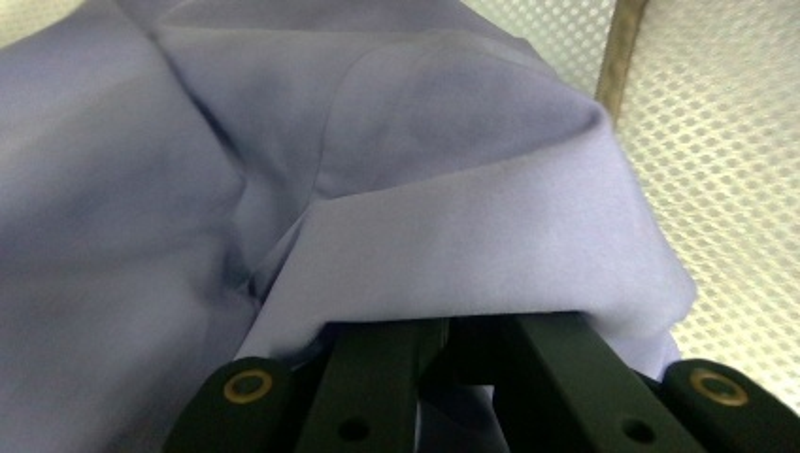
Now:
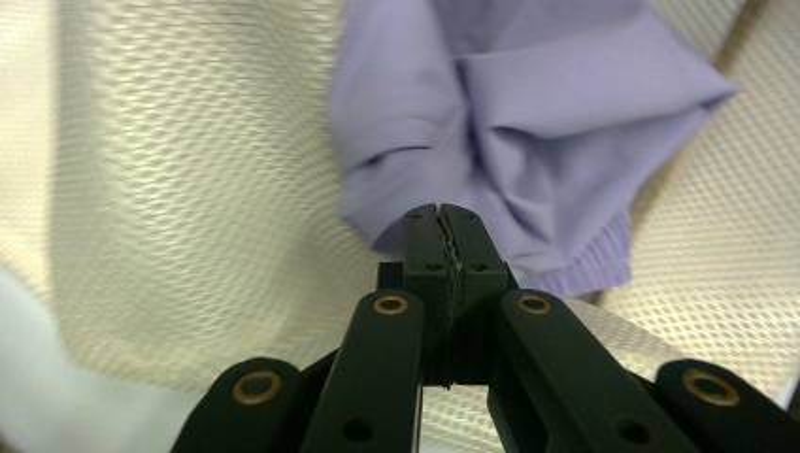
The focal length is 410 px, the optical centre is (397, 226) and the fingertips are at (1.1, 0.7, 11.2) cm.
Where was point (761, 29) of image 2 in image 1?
[649, 35]
